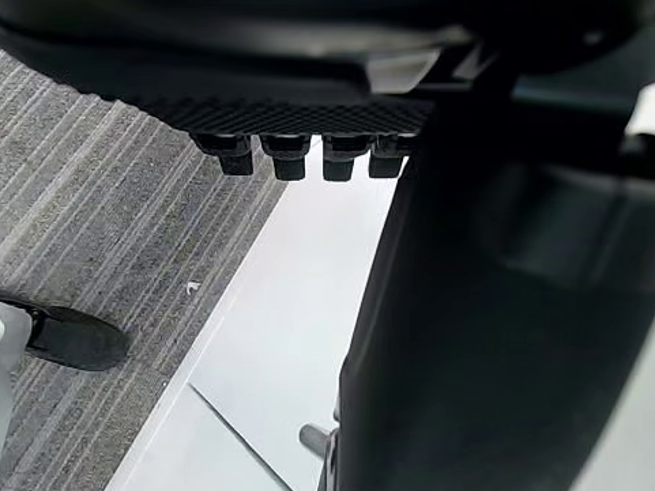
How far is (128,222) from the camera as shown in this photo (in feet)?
1.919

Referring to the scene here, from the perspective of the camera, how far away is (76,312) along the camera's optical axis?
0.538m

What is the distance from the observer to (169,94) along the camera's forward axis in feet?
0.198

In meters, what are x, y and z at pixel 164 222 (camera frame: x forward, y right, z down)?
(0.608, -0.248, -0.036)

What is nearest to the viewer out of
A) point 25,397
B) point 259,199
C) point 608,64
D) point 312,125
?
point 608,64

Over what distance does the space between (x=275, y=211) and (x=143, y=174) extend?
0.208 meters

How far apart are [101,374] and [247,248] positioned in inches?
10.86

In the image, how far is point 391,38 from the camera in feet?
0.162

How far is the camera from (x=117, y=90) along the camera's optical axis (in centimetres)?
5.9

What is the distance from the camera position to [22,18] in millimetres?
47

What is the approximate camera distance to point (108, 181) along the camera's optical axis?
22.73 inches

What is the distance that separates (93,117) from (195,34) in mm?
639

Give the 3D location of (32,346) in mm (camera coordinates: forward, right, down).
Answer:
(485, -363, 124)

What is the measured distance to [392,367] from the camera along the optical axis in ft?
0.197

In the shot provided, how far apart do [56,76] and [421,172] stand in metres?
0.053

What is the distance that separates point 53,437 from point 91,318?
159 mm

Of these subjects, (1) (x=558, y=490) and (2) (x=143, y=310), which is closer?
(1) (x=558, y=490)

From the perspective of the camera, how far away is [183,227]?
2.036ft

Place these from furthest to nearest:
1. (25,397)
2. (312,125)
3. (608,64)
(25,397) > (312,125) > (608,64)

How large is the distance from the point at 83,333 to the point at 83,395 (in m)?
0.088

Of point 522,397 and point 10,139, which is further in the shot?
point 10,139

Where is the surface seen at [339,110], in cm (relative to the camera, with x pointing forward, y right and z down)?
(6.4, 0.2, -2.1)

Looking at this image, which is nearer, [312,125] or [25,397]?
[312,125]
